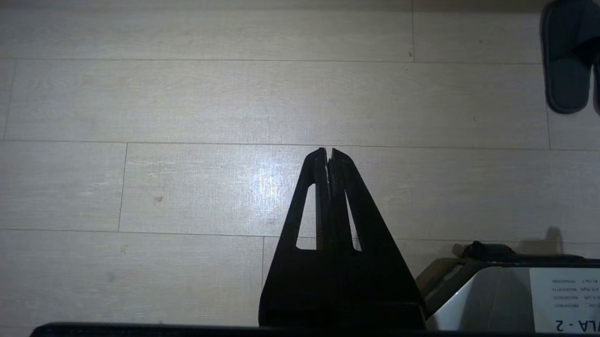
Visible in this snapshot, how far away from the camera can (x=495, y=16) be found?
68.9 cm

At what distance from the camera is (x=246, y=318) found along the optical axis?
60.9cm

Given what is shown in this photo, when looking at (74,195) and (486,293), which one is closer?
(486,293)

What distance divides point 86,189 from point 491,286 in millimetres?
769

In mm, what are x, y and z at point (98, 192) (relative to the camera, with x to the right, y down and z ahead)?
(-441, 48, 657)

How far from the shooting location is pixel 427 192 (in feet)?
2.11

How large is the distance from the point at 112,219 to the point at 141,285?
153 millimetres

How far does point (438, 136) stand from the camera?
2.160ft

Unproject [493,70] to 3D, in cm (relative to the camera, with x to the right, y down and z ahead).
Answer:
(43.0, -22.3, 67.4)

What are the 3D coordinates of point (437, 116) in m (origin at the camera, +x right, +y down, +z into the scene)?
(0.297, -0.117, 0.664)

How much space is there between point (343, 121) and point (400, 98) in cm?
13.6

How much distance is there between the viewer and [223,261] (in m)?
0.63

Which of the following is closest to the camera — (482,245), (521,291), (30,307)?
(521,291)

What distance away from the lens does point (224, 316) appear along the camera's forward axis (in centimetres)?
61.2

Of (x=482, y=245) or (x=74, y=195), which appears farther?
(x=74, y=195)

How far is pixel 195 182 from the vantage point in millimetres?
654

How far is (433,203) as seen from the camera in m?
0.64

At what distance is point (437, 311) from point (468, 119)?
17.62 inches

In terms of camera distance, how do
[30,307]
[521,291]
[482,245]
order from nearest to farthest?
[521,291], [482,245], [30,307]

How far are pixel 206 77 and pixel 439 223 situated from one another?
597 mm

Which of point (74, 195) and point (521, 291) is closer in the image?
point (521, 291)

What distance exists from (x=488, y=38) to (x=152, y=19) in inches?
30.47

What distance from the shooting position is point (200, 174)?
65.6cm
